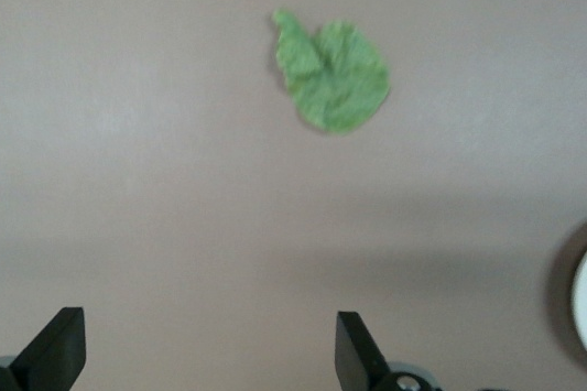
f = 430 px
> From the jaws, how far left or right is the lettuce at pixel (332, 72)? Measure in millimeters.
111 mm to the right
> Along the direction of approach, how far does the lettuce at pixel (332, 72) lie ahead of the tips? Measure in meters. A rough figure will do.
Around 0.31 m
